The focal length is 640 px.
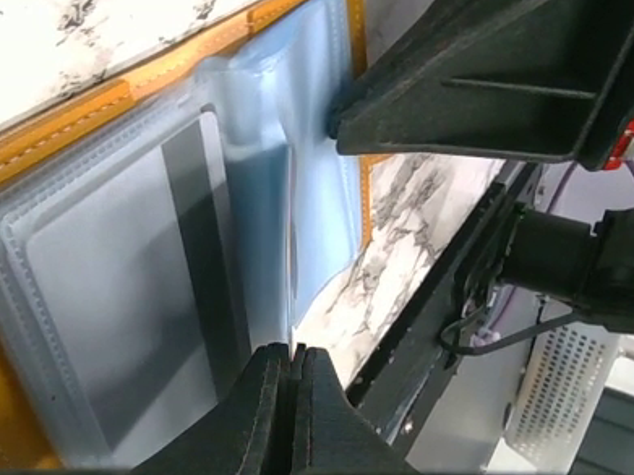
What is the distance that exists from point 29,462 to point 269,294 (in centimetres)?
7.6

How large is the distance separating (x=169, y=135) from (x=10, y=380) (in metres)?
0.058

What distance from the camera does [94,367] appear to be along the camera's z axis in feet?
0.424

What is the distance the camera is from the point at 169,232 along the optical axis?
144 mm

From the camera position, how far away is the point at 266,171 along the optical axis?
16.3 cm

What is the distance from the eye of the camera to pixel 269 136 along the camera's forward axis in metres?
0.161

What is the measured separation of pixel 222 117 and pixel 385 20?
0.330 feet

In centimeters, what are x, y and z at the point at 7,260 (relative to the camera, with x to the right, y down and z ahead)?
(-5.1, 0.4, 10.5)

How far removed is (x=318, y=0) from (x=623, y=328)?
14.29 inches

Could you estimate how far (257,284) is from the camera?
179 millimetres

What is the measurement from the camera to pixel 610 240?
45.1cm

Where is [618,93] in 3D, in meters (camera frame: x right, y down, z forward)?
(0.092, -0.044, 0.196)

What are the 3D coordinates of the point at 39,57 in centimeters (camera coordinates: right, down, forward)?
(-4.9, -3.1, 11.4)

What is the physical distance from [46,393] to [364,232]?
16.2 cm

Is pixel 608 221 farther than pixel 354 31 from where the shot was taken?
Yes

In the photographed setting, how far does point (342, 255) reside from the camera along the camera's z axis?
22.5cm

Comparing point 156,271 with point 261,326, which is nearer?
point 156,271

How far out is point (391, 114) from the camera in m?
0.194

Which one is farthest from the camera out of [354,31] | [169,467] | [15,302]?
[354,31]

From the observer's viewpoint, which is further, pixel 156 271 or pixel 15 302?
pixel 156 271

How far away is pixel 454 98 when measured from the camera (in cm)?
19.8

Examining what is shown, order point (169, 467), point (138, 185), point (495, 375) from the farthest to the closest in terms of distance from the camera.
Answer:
point (495, 375), point (138, 185), point (169, 467)

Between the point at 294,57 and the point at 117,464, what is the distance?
11.1cm
